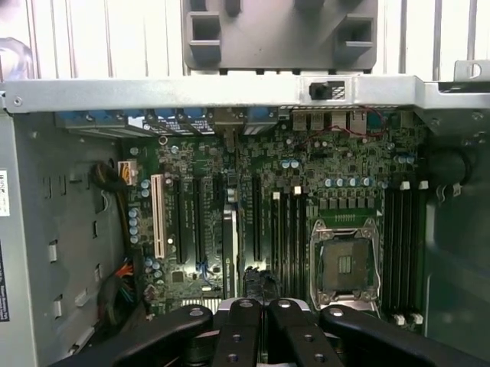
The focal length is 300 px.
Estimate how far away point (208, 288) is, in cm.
32.4
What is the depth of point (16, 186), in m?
0.166
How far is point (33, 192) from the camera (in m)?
0.178
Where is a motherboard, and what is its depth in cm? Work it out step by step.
Position in the image: (310, 200)
Endpoints: (129, 206), (423, 218)
Size in pixels = √((423 − 129)² + (218 − 206)²) = 294 px
Actual size ≈ 31.6 cm
Depth = focal length × actual size / size in pixels = 300 × 31.6 / 294 = 32.2 cm
